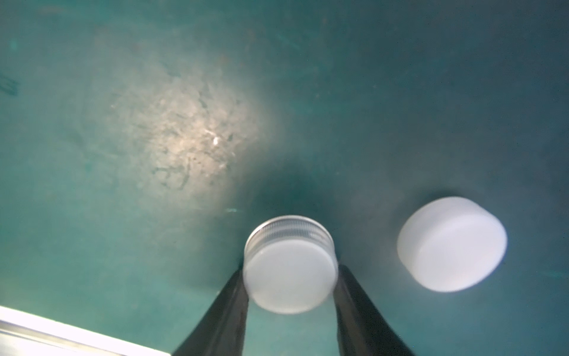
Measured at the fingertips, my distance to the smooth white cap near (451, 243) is 70mm.
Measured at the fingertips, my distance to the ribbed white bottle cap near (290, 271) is 21mm.
